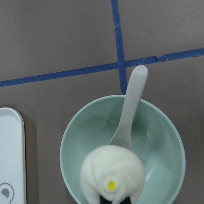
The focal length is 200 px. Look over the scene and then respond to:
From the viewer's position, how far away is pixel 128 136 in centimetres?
25.8

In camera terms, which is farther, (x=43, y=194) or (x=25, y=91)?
(x=25, y=91)

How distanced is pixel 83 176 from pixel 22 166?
0.166m

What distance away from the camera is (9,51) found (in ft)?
1.125

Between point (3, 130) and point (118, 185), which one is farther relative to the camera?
point (3, 130)

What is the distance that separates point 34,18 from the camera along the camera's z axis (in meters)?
0.338

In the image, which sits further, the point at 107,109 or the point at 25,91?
the point at 25,91

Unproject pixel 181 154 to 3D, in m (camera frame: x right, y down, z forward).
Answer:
(0.083, 0.054, 0.207)

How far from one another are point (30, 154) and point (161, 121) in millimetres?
206

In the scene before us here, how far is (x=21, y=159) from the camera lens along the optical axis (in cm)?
30.4

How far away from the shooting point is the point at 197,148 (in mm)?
246

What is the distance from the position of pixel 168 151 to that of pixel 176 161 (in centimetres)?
1.5

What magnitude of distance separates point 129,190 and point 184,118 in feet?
0.442

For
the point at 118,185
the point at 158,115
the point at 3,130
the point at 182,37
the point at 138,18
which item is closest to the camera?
the point at 118,185

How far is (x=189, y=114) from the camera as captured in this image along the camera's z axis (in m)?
0.253

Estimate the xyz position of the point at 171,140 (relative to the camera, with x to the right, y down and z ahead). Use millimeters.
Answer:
(77, 43, 221)

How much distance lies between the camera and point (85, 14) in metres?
0.314

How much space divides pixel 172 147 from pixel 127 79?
0.110 m

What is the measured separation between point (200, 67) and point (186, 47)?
0.105ft

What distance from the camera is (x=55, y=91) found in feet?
1.016

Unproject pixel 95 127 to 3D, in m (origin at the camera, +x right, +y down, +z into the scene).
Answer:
(-0.008, 0.034, 0.257)

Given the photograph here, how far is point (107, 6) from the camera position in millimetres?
305

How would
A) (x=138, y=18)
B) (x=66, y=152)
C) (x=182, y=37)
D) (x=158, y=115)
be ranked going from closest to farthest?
(x=158, y=115) → (x=66, y=152) → (x=182, y=37) → (x=138, y=18)
